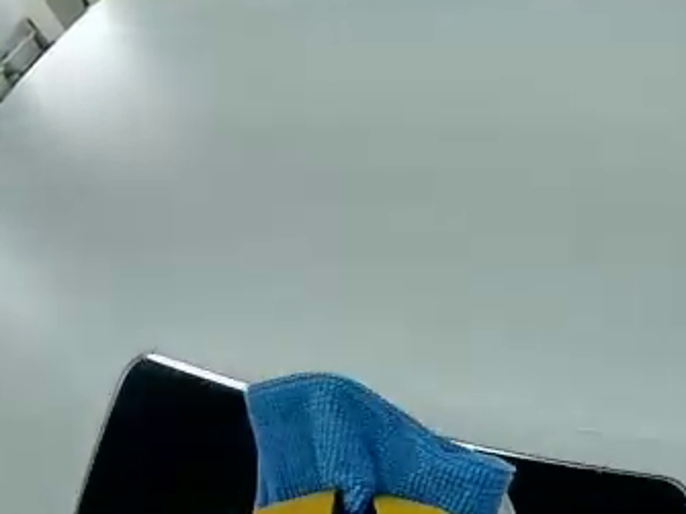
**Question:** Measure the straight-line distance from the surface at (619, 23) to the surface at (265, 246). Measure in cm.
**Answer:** They're about 30.3 cm apart.

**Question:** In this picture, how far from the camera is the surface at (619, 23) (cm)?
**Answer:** Maybe 24.0 cm.

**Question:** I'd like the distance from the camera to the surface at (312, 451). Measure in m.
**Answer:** Around 0.111 m.

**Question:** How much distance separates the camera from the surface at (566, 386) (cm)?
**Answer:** I'd say 13.1 cm.

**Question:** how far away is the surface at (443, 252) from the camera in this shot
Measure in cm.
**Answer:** Looks like 17.1 cm.

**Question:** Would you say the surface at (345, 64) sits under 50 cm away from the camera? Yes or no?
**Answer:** Yes

